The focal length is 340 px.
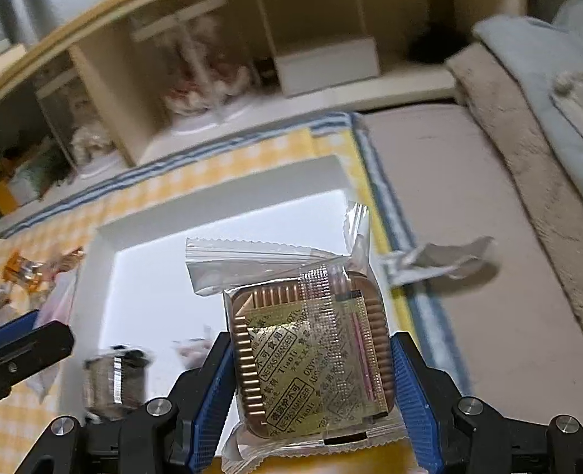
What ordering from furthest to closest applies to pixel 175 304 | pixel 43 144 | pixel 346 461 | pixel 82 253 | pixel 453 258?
pixel 43 144, pixel 82 253, pixel 175 304, pixel 453 258, pixel 346 461

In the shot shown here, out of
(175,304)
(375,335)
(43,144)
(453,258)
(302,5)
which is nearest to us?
(375,335)

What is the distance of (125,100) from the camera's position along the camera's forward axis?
51.6cm

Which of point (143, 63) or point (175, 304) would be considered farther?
point (143, 63)

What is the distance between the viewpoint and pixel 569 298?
0.245 metres

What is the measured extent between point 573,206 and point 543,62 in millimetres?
174

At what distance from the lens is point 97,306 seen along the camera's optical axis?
35.1 centimetres

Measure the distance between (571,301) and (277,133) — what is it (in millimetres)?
413

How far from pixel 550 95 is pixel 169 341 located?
18.26 inches

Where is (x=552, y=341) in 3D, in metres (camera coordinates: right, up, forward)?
(0.231, -0.092, 0.231)

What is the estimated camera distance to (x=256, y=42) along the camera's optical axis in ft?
1.856

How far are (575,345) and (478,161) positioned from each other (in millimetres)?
259

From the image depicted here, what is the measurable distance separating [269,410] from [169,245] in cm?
33.3

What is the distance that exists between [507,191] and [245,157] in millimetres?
335

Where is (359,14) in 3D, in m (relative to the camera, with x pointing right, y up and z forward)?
(0.112, 0.392, 0.506)

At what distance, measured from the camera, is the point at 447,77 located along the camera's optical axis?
0.505 meters

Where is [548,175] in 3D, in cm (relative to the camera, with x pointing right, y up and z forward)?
(26.0, 6.6, 27.5)

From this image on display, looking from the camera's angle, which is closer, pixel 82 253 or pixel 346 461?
pixel 346 461

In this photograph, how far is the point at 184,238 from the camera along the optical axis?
1.290 feet

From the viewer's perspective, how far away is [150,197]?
18.00 inches

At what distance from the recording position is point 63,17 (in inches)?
21.88

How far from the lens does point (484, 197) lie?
35.2 centimetres

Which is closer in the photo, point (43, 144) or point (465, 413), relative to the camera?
point (465, 413)
